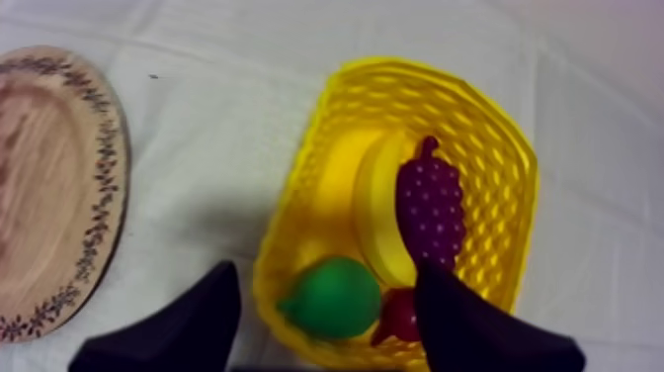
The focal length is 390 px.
depth from camera for the banana seen at x=380, y=199
In inches, please. Just the number.
Answer:
12.3
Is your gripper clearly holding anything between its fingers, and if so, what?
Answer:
No, nothing is clearly held.
The small red fruit seen at x=400, y=316: more than 20 inches from the lens or not? (yes/no)
Answer:
no
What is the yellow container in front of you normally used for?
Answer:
It is a basket, normally used for holding or carrying things such as fruit.
Checking: how far is the yellow basket seen at x=435, y=79 from my camera right now? In inches, please. Just the number.
Answer:
10.7
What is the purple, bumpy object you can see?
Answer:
It is a toy bunch of grapes.
Let me know the depth of pixel x=309, y=84. In inches, please. Just the number.
Answer:
14.0
